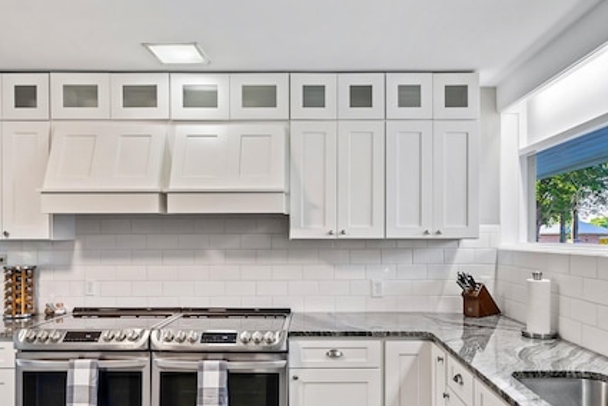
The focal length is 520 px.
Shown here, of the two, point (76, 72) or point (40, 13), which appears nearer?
point (40, 13)

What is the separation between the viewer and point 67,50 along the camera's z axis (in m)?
3.05

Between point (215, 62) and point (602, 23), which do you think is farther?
point (215, 62)

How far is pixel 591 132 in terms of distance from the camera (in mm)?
2729

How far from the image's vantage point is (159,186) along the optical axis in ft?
10.5

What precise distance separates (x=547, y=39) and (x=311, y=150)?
145cm

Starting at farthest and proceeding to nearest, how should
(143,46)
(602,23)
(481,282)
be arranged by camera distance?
(481,282), (143,46), (602,23)

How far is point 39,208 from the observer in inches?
132

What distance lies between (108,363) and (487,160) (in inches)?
107

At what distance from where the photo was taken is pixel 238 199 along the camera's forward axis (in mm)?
3149

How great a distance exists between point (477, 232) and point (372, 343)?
39.3 inches

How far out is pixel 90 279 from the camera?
11.8 feet

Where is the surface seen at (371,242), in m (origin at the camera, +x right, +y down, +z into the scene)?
(0.46, 0.27, 3.56)

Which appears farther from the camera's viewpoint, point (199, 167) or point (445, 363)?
point (199, 167)

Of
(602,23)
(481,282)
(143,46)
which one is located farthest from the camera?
(481,282)

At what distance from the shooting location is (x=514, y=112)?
3554 mm

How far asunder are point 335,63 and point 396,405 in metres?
2.04

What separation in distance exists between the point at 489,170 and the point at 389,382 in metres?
1.62

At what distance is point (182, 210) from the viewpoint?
317 cm

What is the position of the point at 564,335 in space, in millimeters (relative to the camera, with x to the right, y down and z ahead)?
(1310, 666, 2555)

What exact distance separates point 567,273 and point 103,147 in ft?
9.01

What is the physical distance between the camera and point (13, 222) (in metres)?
3.36

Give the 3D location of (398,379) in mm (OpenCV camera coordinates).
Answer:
(534, 998, 2877)
